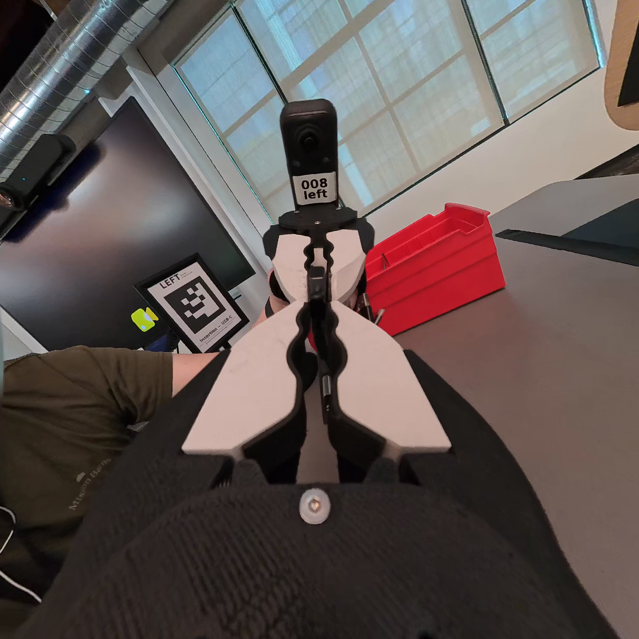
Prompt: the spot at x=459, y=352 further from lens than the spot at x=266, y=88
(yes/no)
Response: no

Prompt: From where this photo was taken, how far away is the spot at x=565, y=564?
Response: 0.05 m

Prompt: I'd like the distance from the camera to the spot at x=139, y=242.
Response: 1.50 m

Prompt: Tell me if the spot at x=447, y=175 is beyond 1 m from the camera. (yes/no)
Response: yes

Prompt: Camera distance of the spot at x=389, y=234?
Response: 2.74 m

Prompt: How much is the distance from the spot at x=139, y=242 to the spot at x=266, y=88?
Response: 2.00 m

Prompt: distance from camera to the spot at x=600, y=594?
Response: 0.12 m

